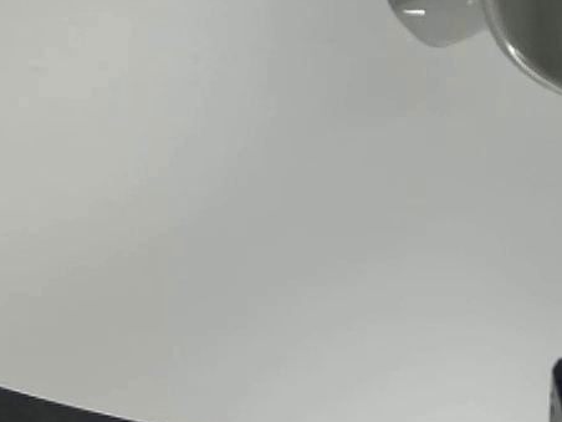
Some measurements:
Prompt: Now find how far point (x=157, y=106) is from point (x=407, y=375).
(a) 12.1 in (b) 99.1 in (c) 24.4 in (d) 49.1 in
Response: a

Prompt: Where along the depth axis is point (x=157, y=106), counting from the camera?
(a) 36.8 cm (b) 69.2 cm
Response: a

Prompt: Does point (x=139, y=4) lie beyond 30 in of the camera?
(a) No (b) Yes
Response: a

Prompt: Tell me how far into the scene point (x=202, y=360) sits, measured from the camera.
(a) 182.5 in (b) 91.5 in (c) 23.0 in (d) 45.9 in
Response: c

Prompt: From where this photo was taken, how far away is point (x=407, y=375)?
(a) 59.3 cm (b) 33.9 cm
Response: a

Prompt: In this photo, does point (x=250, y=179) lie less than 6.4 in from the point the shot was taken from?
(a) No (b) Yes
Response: a

